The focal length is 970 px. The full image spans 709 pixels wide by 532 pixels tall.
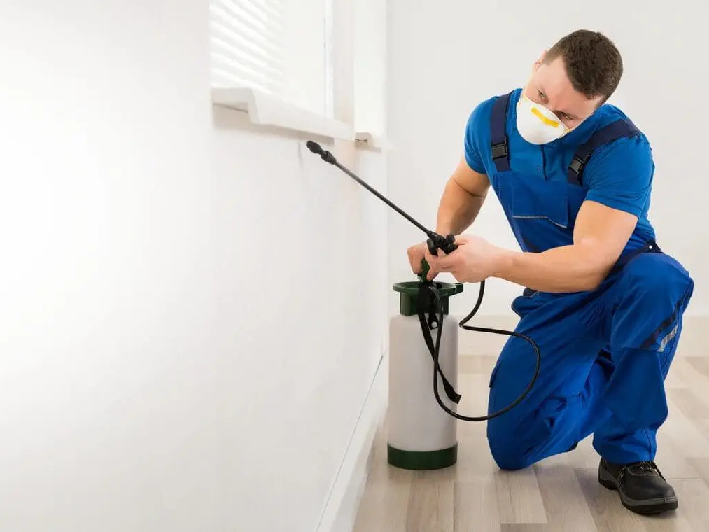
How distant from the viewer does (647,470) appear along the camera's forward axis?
6.87 feet

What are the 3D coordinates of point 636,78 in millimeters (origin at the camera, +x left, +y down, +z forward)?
(-1053, -705, 3724)

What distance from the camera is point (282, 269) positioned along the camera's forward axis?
4.28 feet

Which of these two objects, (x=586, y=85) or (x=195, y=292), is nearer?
(x=195, y=292)

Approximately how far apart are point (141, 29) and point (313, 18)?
1.49 m

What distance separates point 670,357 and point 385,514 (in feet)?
2.30

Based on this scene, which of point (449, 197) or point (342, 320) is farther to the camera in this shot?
point (449, 197)

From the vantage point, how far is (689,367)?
3565 millimetres

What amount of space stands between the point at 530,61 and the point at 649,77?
44 centimetres

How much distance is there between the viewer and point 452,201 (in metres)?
2.46

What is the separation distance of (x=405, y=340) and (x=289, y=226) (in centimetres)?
93

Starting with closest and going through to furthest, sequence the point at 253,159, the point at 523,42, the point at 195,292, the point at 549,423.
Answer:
1. the point at 195,292
2. the point at 253,159
3. the point at 549,423
4. the point at 523,42

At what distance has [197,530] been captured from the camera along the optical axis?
2.92 feet

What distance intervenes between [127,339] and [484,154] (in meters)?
1.70

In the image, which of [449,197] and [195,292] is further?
[449,197]

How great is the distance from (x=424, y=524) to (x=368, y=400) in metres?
0.70

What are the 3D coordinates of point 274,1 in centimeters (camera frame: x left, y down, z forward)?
(15, -49, 177)

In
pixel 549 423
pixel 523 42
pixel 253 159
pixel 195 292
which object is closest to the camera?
pixel 195 292

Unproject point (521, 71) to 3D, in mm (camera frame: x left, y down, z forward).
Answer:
(-630, -736, 3726)

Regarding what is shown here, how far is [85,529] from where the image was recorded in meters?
0.60

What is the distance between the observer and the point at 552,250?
2.02 metres

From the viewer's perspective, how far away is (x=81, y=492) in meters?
0.59

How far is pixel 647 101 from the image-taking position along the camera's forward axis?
374 cm
